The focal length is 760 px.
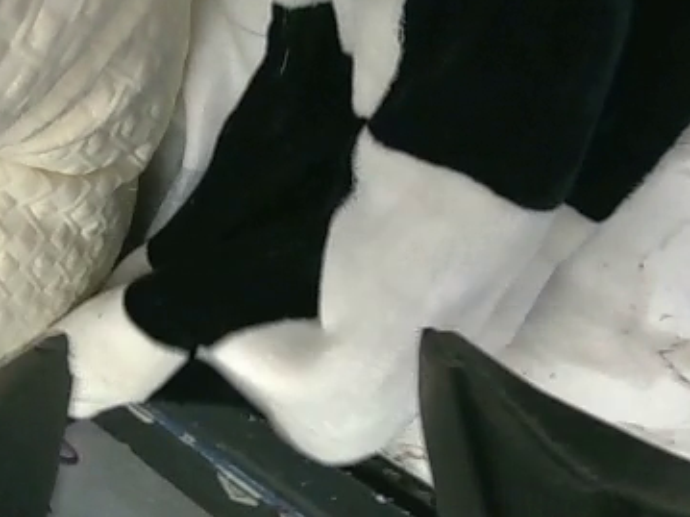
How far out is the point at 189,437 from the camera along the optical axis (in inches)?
18.83

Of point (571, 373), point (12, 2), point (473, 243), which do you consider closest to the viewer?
point (12, 2)

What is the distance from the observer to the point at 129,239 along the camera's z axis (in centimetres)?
33.9

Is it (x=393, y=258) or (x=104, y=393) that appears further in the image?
(x=104, y=393)

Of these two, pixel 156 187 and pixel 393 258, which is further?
pixel 156 187

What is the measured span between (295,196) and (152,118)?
0.197 feet

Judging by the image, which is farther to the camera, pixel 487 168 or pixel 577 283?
pixel 577 283

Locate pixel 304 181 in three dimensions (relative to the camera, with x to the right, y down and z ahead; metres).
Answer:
(-0.015, -0.029, 0.282)

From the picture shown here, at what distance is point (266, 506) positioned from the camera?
1.486 feet

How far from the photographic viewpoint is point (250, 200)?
295 mm

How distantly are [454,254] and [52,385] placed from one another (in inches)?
4.82

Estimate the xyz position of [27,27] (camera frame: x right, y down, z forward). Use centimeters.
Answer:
(-7.9, -5.7, 18.0)

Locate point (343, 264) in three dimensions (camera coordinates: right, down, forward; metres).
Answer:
(-0.001, 0.002, 0.236)

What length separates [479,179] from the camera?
0.207 m

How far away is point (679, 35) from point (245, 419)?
0.308m

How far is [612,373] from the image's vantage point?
260mm

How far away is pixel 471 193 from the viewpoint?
8.20 inches

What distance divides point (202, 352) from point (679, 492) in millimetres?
221

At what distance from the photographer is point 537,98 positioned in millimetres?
194

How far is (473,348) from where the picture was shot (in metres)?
0.131

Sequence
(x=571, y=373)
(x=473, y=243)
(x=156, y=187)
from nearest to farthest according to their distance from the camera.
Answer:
(x=473, y=243) → (x=571, y=373) → (x=156, y=187)

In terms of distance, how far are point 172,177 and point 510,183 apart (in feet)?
0.579

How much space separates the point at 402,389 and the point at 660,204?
3.64 inches
